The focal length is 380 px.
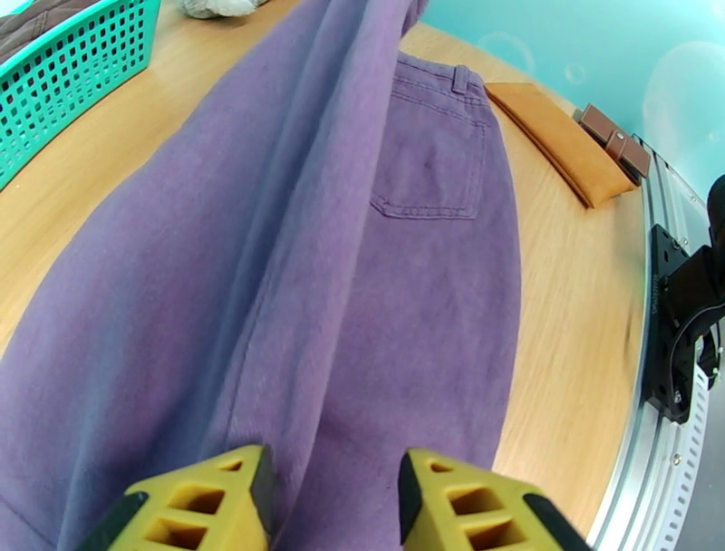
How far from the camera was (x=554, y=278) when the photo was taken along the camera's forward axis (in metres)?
0.223

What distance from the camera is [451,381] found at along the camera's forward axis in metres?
0.180

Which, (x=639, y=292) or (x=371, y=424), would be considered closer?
(x=371, y=424)

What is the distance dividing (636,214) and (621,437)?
0.223 m

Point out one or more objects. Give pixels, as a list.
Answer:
- trousers (362, 273)

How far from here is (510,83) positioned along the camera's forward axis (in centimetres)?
34.3

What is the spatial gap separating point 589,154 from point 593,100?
224 millimetres

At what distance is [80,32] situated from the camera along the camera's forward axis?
0.612 ft

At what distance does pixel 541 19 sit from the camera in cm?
37.1

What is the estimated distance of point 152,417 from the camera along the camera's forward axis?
0.469 feet

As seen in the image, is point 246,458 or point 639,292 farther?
point 639,292

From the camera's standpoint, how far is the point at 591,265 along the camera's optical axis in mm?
234

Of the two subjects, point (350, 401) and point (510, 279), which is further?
point (510, 279)

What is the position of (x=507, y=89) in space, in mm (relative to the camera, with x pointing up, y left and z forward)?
(198, -175, 333)

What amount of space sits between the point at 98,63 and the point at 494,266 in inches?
13.75

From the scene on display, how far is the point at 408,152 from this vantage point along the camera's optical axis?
0.837 ft

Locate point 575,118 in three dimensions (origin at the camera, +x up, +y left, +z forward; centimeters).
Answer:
(18.8, -27.5, 35.0)

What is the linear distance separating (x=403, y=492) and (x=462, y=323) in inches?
5.18
